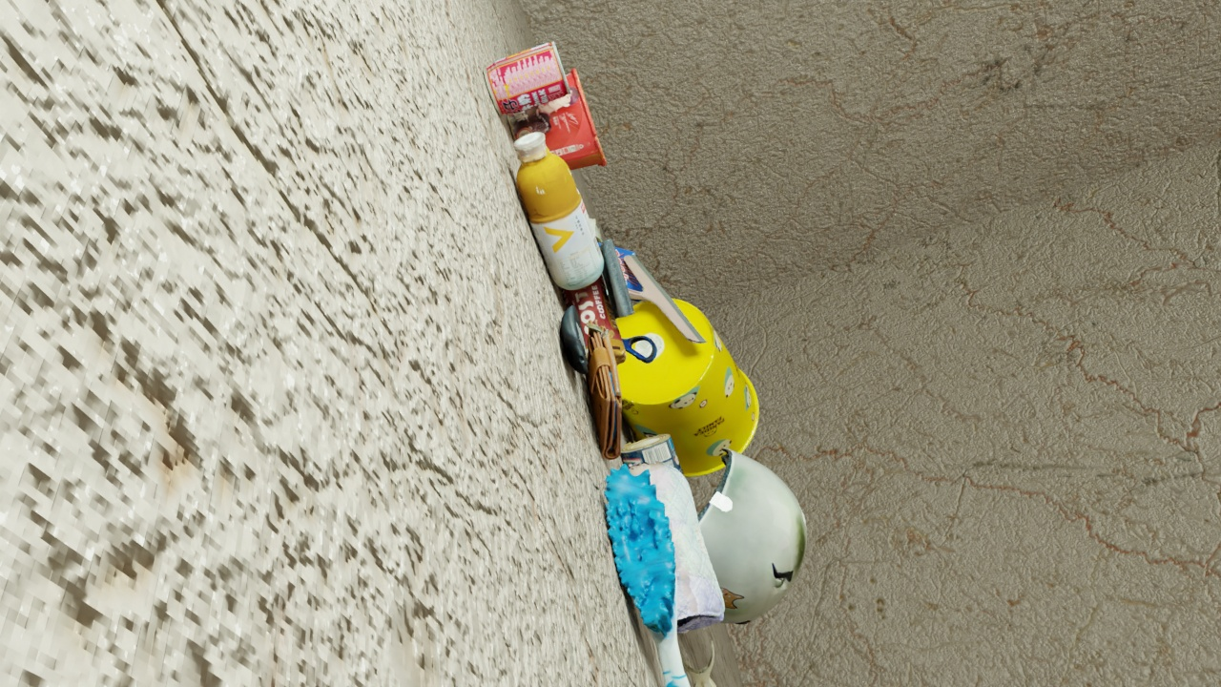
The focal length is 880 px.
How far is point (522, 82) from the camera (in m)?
1.042
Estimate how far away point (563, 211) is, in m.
0.993
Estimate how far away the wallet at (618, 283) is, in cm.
111.6
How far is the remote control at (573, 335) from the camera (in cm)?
96.6
